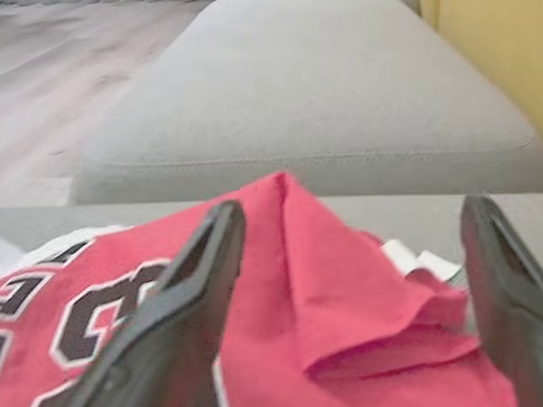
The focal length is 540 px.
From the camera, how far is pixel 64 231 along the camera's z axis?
39.2 cm

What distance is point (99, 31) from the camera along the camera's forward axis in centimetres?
281.2

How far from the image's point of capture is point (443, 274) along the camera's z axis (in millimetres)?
310

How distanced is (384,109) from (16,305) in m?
0.460

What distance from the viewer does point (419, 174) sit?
0.568 m

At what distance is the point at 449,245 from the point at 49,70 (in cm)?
213.5

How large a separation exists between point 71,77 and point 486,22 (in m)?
1.629

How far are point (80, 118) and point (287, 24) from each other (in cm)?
90.8

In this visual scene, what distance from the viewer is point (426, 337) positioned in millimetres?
240

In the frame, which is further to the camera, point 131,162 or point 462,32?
point 462,32

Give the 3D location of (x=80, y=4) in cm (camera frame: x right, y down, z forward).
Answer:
(-119.2, -125.4, 350.6)

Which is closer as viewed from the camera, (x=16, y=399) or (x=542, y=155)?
(x=16, y=399)

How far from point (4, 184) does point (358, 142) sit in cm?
103.4

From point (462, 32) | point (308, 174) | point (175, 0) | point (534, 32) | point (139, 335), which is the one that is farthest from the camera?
point (175, 0)

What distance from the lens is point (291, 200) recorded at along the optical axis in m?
0.286

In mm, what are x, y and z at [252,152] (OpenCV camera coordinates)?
(-20, -55, 588)

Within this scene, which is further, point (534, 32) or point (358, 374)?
point (534, 32)

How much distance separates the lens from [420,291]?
25.0cm

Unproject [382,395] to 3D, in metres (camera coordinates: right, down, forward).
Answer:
(0.046, 0.079, 0.224)

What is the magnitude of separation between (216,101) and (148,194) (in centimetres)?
15.1

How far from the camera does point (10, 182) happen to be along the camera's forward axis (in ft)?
4.415

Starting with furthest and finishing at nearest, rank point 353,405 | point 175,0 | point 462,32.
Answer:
point 175,0 → point 462,32 → point 353,405

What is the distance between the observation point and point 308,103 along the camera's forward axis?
64.3 cm
